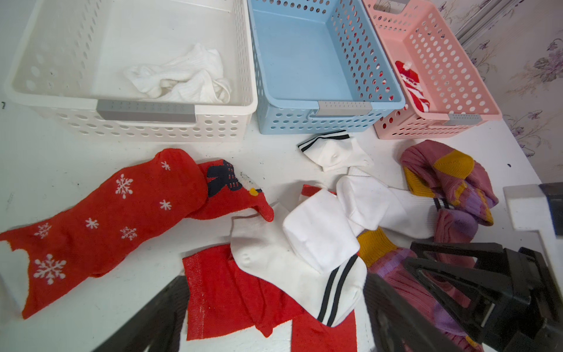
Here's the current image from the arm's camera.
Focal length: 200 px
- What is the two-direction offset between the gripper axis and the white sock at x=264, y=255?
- Left by 0.6 inches and down by 3.6 inches
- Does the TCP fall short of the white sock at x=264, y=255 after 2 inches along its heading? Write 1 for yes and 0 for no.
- 1
